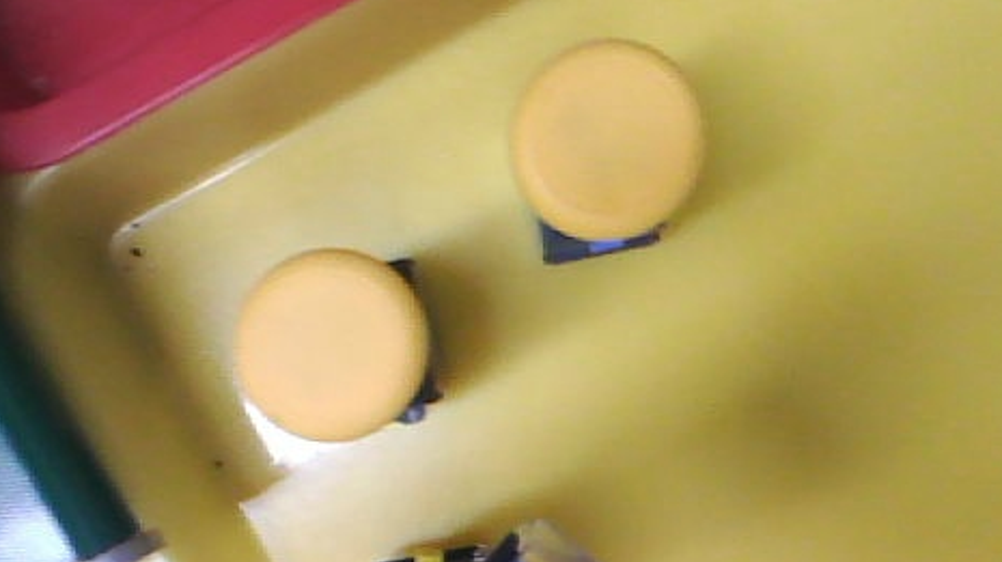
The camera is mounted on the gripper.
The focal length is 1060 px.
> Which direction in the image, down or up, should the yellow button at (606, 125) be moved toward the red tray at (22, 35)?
up
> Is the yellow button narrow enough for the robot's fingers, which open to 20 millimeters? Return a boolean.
false
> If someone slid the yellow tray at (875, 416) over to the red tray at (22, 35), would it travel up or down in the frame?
up
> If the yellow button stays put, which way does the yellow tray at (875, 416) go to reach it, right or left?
left
